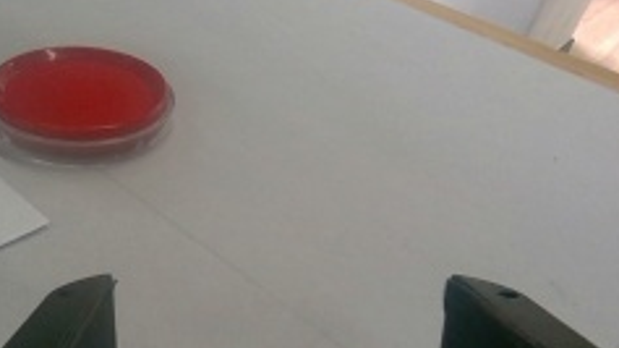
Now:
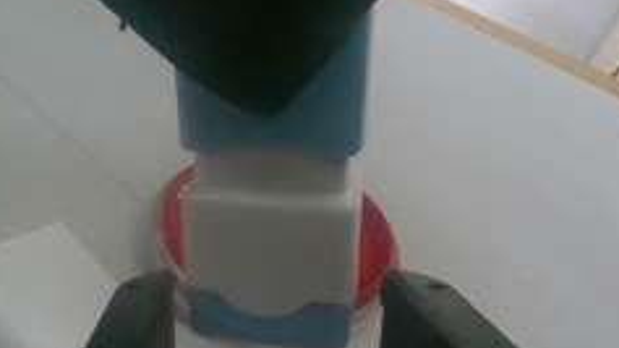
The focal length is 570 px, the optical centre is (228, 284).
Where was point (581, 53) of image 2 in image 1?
[520, 25]
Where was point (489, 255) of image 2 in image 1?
[267, 117]
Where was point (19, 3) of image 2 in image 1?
out of view
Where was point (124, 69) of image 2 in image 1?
out of view
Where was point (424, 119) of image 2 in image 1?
[249, 35]
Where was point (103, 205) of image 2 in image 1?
out of view
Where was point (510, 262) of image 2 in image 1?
[283, 121]
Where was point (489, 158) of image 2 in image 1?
[296, 59]
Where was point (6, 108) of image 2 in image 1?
out of view
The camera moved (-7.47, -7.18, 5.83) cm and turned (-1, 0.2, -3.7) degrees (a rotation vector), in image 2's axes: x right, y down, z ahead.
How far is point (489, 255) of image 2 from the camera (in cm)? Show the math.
Match in image 1: (267, 117)
Lens distortion: small
Without the rotation = (267, 117) rotated by (1, -0.2, 3.7) degrees = (276, 109)
Shift in x = 276 - 489 = -213 px
Pixels from centre = 276 - 228 = 48 px
Depth = (focal length · move right - pixels from centre · move ahead) / shift = (570 · (-7.47) - 48 · 5.83) / (-213) = (-4257.9 - 279.84) / (-213) = -4537.74 / (-213) = 21.3 cm
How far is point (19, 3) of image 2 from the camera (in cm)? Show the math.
Match in image 1: out of view, so can't triangulate
Depth by eye ≈ 28.6 cm
